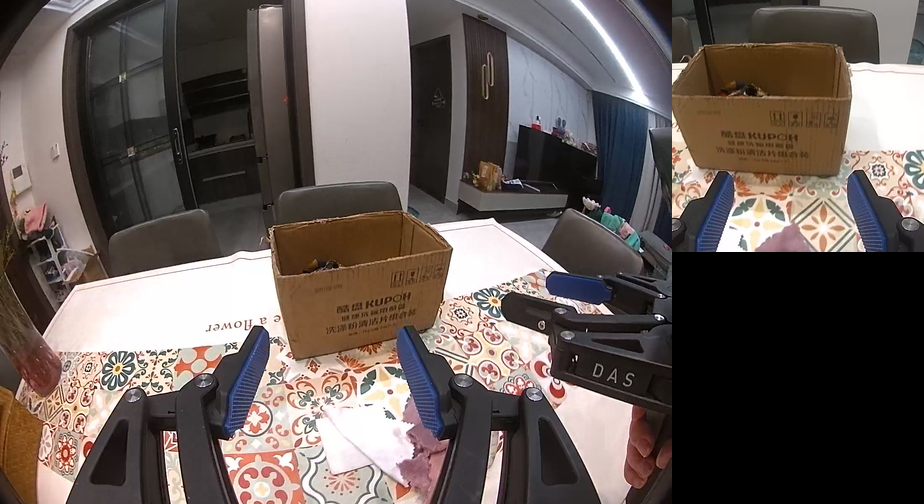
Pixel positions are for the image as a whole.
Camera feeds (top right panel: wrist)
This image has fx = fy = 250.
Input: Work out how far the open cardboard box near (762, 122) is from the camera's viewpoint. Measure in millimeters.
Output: Estimated at 302 mm.
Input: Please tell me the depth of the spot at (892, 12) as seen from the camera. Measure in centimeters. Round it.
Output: I'd estimate 127 cm.
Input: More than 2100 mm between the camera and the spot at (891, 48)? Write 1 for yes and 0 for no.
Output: 0
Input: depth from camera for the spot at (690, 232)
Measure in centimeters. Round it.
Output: About 8 cm.
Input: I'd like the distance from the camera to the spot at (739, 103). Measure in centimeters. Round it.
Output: 28 cm.
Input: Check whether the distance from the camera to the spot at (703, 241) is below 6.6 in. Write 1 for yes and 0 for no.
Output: 1
